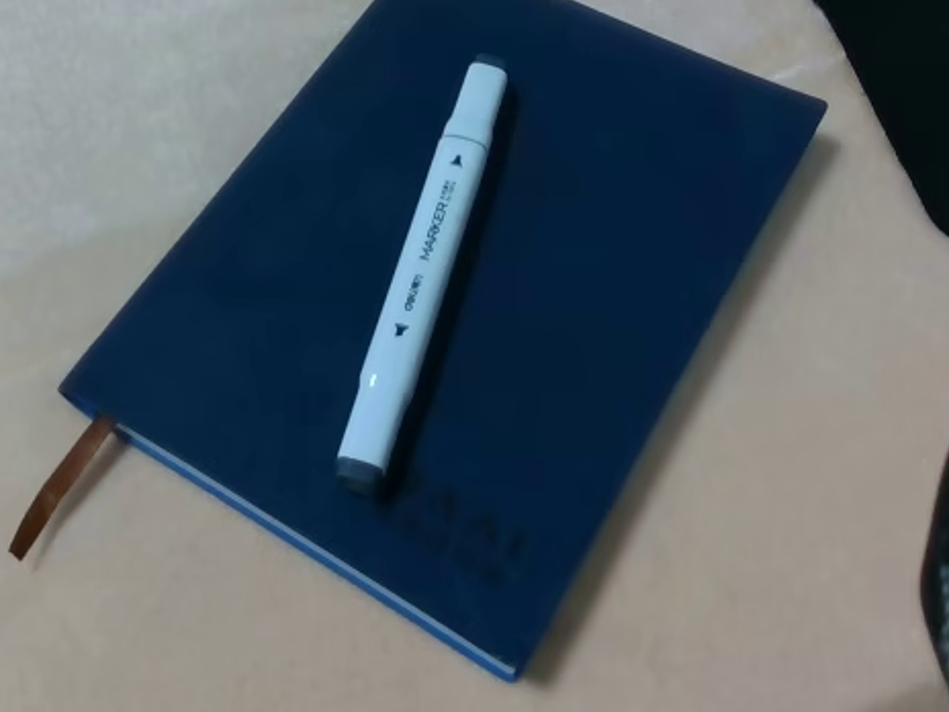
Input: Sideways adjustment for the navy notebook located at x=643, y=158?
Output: 8.8 centimeters to the right.
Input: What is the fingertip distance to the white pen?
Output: 22.3 centimeters.
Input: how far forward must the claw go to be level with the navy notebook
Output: 27.2 centimeters.
